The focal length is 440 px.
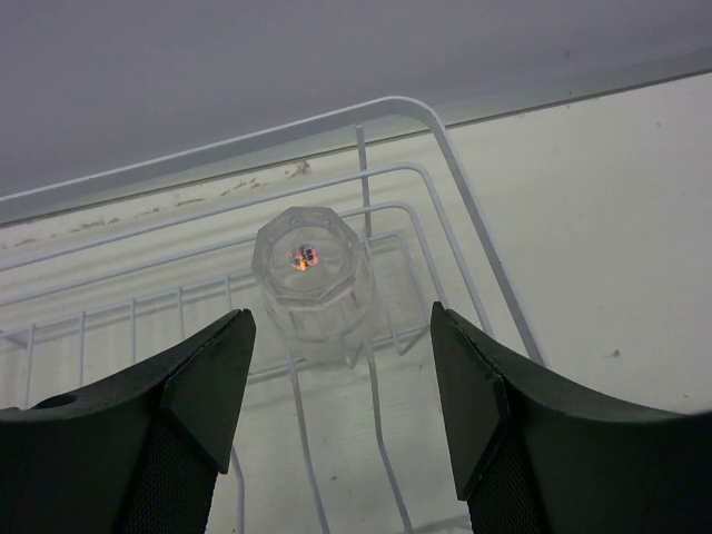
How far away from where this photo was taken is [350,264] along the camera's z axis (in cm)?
18.7

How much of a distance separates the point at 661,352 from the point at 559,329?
5.8 cm

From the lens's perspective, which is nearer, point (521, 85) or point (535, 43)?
point (535, 43)

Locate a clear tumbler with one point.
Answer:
[308,284]

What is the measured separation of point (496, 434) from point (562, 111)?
1.045 feet

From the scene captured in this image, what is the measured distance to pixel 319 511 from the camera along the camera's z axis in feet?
0.753

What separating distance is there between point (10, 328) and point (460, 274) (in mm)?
299

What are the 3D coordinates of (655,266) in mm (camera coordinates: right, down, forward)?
(185, -3, 272)

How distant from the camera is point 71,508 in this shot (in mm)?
63

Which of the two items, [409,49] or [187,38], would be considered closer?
[187,38]

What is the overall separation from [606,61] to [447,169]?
0.582ft

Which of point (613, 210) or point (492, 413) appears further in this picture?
point (613, 210)

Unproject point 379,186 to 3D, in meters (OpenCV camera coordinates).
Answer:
(0.012, -0.060, 0.312)

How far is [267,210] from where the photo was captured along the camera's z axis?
1.016 feet

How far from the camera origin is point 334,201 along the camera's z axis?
30.9cm

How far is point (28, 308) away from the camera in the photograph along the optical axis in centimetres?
29.1

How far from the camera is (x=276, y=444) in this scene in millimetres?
244

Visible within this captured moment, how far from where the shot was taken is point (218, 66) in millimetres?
283
